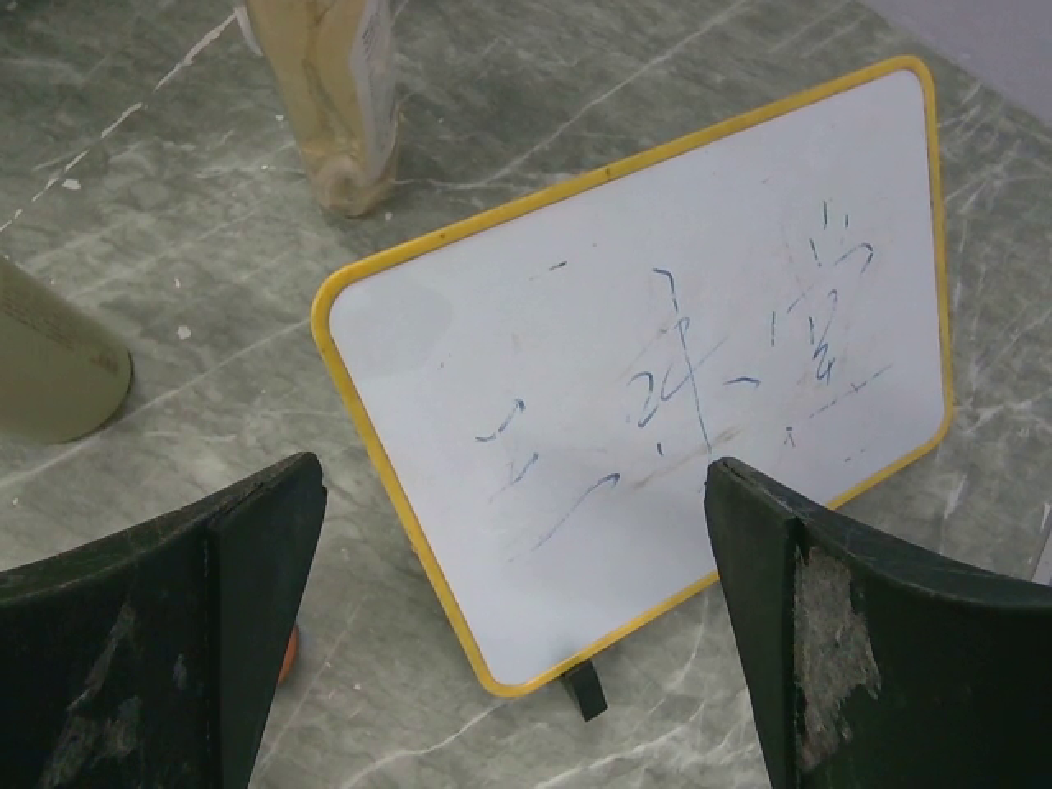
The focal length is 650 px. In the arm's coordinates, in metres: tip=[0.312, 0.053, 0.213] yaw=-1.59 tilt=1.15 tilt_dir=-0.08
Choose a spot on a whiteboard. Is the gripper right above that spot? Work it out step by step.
Whiteboard: at (546, 362)
Spot straight below the gripper: (492, 509)
Gap right in the image ≈ 0.019 m
Gap up in the image ≈ 0.057 m
Image right, in the arm's axes = (cos(yaw), sin(yaw)) = (cos(-1.59), sin(-1.59)) = (-0.019, -1.000)
Image up, in the arm's axes = (-sin(yaw), cos(yaw)) = (1.000, -0.019)
Move = gap right * image right + gap up * image up = 0.019 * (-0.019, -1.000) + 0.057 * (1.000, -0.019) = (0.057, -0.020) m
Goal = tip + move = (0.312, 0.053) + (0.057, -0.020) = (0.369, 0.033) m
Distance to move = sqrt(0.057^2 + (-0.020)^2) = 0.060 m
Lined up (within 0.02 m)? 0.060 >= 0.02, so no
